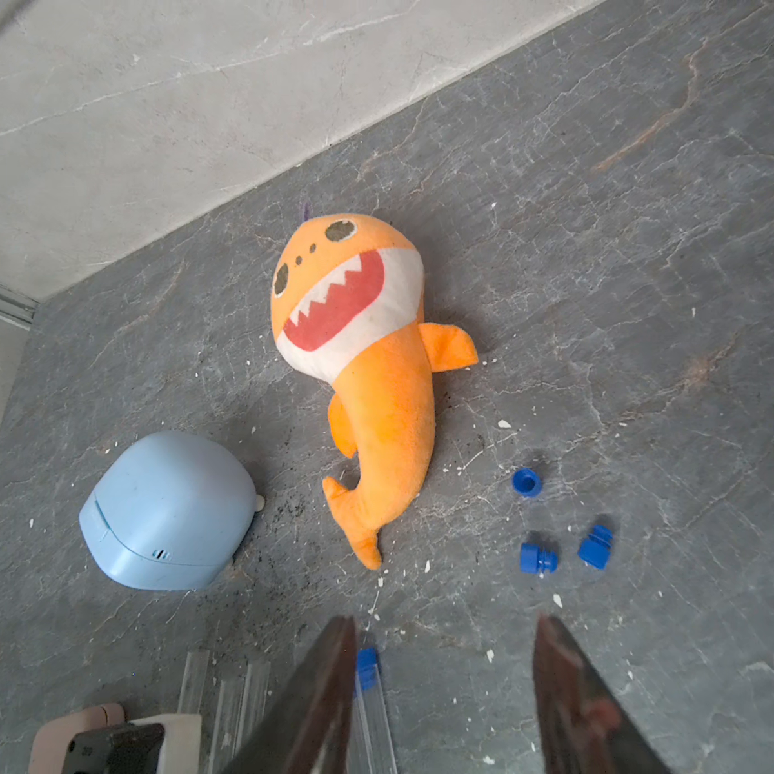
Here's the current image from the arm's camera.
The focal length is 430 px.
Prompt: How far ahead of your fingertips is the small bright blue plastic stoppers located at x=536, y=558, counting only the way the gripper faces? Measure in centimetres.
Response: 12 centimeters

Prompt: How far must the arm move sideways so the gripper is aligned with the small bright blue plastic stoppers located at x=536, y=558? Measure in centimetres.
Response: right: 5 centimeters

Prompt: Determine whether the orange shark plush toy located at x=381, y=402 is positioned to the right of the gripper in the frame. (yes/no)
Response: no

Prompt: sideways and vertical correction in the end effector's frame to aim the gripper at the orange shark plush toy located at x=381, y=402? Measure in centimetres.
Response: left: 4 centimeters, then down: 4 centimeters

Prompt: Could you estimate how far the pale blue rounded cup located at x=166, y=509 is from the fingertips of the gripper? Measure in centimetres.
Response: 27 centimeters

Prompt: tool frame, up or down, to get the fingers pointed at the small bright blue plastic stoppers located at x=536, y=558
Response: down

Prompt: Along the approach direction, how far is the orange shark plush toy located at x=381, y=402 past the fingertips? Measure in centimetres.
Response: 17 centimeters

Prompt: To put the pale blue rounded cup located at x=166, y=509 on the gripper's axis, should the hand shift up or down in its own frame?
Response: down

